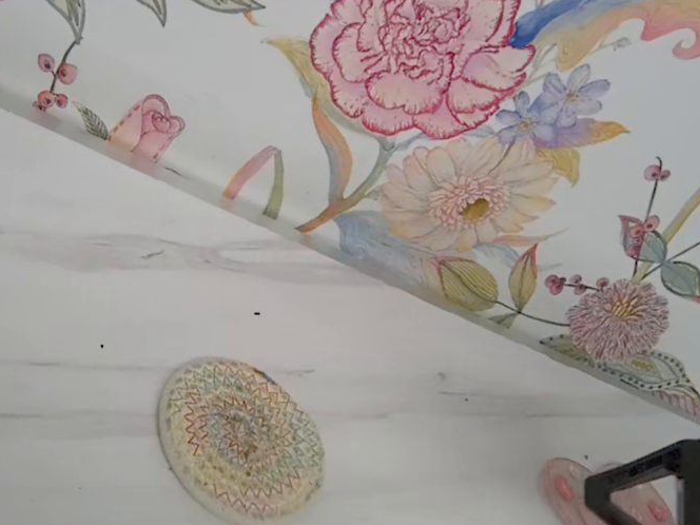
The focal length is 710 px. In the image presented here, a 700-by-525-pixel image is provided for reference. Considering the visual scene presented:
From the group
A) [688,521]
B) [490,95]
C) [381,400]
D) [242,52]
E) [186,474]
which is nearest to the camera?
[688,521]

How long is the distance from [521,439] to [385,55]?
287mm

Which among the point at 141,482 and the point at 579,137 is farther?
the point at 579,137

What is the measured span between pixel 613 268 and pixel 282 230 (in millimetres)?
290

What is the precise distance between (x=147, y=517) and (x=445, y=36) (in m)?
0.38

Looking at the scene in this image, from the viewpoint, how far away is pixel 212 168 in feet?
1.96

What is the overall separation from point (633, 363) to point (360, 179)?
323 mm

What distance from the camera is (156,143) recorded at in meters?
0.58

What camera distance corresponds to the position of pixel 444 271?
670 millimetres

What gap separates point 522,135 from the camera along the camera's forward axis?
0.60 metres

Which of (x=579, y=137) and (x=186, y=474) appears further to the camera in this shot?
(x=579, y=137)

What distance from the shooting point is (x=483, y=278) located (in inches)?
26.64

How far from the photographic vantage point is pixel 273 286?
0.53 m

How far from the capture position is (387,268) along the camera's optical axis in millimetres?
662

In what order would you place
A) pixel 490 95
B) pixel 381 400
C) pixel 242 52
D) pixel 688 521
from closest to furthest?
pixel 688 521 < pixel 381 400 < pixel 242 52 < pixel 490 95

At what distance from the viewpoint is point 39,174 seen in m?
0.48

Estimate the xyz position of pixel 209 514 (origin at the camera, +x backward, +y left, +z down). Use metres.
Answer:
(-0.377, 0.078, 0.127)

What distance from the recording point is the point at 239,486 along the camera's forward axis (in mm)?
399

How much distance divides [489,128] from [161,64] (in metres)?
0.26

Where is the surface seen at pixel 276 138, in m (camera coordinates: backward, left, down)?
(-0.587, 0.064, -0.096)

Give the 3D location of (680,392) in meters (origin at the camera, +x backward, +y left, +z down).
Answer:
(-0.767, -0.307, 0.117)

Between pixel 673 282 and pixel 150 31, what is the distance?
0.49 m
